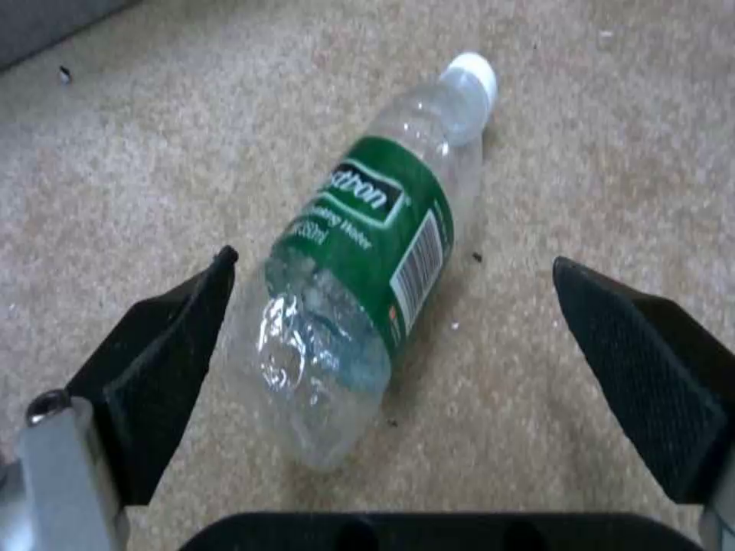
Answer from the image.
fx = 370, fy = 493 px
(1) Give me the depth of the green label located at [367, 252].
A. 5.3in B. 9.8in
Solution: A.
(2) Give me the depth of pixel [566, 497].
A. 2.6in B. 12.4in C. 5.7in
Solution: C.
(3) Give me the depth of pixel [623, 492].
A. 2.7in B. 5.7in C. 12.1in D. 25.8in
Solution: B.
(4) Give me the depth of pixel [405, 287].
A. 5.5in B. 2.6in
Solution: A.
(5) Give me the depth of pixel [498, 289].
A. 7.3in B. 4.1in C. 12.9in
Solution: A.
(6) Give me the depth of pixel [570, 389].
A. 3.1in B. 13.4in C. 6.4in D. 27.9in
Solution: C.
